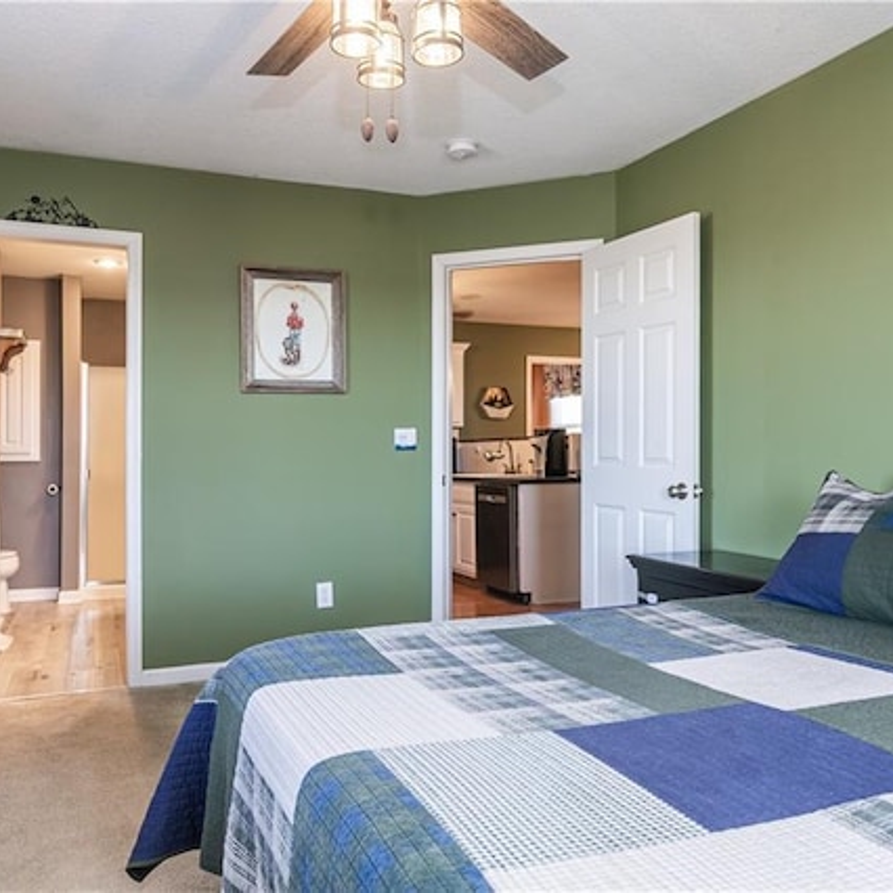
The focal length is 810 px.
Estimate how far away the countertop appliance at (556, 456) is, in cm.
646.3
